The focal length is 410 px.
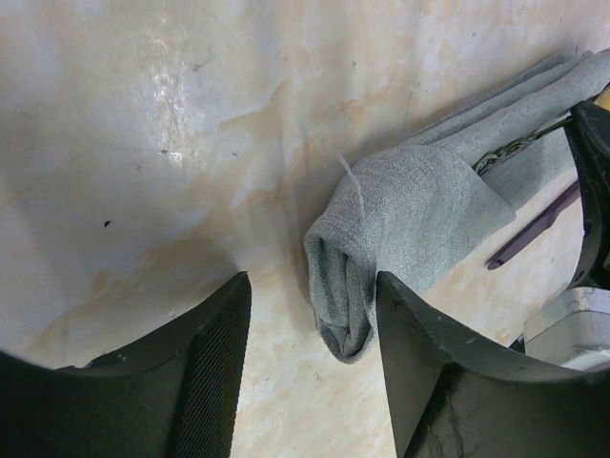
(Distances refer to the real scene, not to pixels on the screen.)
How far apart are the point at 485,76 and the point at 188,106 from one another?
0.547ft

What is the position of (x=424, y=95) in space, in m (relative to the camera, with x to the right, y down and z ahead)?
(0.054, -0.060, 0.184)

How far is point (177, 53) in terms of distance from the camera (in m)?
0.108

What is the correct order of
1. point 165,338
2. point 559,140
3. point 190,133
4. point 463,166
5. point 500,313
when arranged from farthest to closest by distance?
1. point 500,313
2. point 559,140
3. point 463,166
4. point 190,133
5. point 165,338

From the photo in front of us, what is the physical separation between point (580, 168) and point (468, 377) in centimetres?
21.8

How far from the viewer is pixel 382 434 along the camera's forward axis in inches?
11.64

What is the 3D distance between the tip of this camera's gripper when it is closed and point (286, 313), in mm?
33

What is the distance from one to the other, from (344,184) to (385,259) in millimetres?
32

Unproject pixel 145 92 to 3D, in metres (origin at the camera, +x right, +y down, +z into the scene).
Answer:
(-0.041, -0.035, 0.106)

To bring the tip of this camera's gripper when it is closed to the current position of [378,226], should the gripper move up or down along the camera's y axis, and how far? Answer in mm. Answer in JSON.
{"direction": "up", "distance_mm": 20}

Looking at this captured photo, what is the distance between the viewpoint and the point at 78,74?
0.313 feet

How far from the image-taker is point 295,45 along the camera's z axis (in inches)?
5.14

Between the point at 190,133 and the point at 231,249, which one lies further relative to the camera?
the point at 231,249

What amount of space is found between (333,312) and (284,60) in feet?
0.308

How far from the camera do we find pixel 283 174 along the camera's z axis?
5.77 inches

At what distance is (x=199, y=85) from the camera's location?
0.377 ft

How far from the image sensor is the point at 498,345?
0.083 meters

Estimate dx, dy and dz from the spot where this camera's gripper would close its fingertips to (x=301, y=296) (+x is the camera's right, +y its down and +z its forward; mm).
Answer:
(-4, 10, 28)

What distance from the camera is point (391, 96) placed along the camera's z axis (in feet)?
0.557

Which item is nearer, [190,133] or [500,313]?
[190,133]

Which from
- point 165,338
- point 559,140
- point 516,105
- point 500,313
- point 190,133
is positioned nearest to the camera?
point 165,338

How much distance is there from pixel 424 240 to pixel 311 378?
0.294 ft

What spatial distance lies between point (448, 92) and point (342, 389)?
0.549 ft

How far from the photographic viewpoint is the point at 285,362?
0.187 m

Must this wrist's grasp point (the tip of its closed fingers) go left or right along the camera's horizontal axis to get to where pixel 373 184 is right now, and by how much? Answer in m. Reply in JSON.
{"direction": "right", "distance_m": 0.022}

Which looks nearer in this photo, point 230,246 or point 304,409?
point 230,246

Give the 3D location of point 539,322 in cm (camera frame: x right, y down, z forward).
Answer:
(9.2, 3.7, 15.9)
